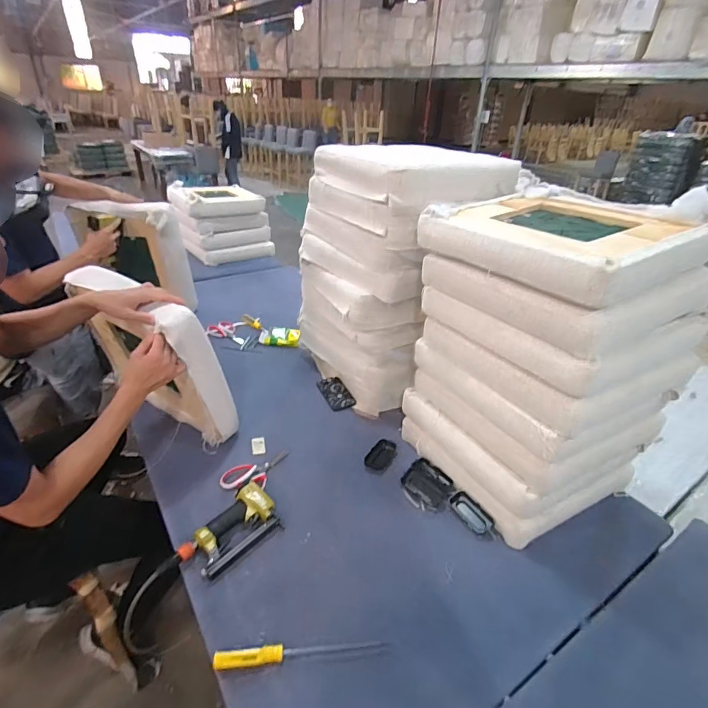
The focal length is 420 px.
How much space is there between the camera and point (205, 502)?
1053 mm

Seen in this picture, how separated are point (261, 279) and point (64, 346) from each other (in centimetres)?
86.8

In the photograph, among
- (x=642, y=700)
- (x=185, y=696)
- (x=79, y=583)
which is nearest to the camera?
(x=642, y=700)

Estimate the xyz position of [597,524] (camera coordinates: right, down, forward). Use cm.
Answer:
(59.8, 41.8, 104.4)

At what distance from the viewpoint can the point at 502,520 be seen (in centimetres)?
98.4

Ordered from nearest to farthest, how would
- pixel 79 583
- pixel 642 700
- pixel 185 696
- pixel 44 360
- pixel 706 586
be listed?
1. pixel 642 700
2. pixel 706 586
3. pixel 79 583
4. pixel 185 696
5. pixel 44 360

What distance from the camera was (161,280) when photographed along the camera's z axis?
1894 millimetres

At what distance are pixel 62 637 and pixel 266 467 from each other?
114.0cm

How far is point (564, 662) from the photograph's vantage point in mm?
761

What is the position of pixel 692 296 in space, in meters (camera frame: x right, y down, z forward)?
(0.681, -0.116, 0.854)

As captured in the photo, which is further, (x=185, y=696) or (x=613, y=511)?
(x=185, y=696)

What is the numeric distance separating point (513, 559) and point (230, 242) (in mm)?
2335

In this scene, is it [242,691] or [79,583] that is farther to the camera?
[79,583]

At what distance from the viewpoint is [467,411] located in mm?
1043

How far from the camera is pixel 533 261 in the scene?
30.20 inches

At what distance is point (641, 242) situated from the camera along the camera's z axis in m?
0.79

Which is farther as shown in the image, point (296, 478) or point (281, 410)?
point (281, 410)

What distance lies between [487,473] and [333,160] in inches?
37.69

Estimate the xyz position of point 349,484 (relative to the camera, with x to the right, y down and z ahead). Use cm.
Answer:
(-1.2, 33.8, 109.9)

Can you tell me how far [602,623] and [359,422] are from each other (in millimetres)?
764

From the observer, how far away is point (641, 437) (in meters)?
1.02

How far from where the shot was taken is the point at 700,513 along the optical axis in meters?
1.27

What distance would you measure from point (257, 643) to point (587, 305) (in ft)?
2.75
